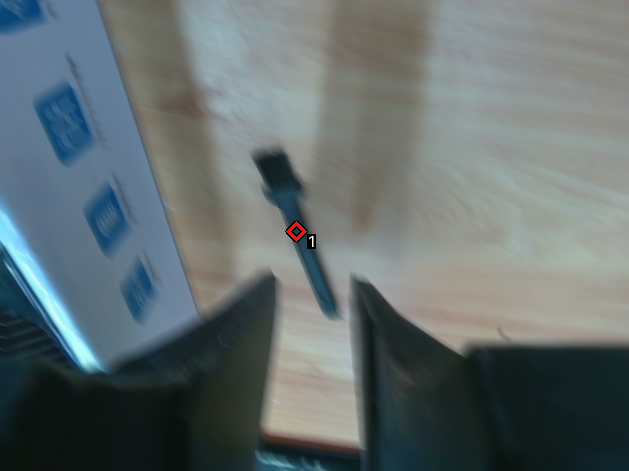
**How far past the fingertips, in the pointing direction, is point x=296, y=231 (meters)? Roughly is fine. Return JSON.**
{"result_m": 0.02}

